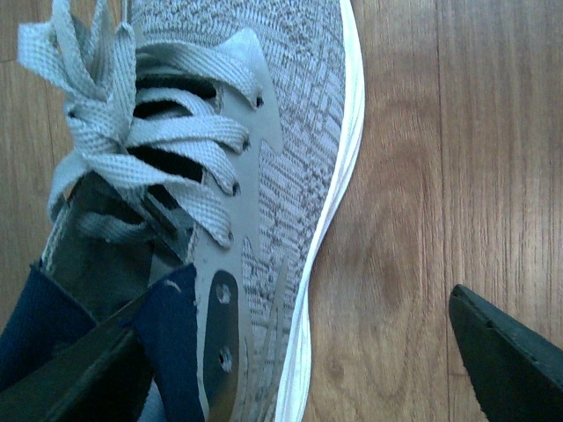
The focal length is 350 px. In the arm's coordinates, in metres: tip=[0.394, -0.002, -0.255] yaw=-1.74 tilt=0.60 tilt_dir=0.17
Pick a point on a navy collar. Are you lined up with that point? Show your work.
Navy collar: at (167, 334)
Where the gripper would land if lowered vertically: (329, 268)
Offset right in the image ≈ -0.023 m
Offset up in the image ≈ -0.003 m
Image right, in the arm's axes = (cos(yaw), sin(yaw)) = (cos(-1.74), sin(-1.74)) = (-0.168, -0.986)
Image up, in the arm's axes = (-sin(yaw), cos(yaw)) = (0.986, -0.168)
Move = offset right × image right + offset up × image up = -0.023 × (-0.168, -0.986) + (-0.003) × (0.986, -0.168) = (0.001, 0.023) m
Goal = tip + move = (0.394, -0.002) + (0.001, 0.023) = (0.395, 0.021) m
Length of the move = √(0.001² + 0.023²) = 0.023 m
Lined up (within 0.02 m)? 0.023 ≥ 0.02, so no
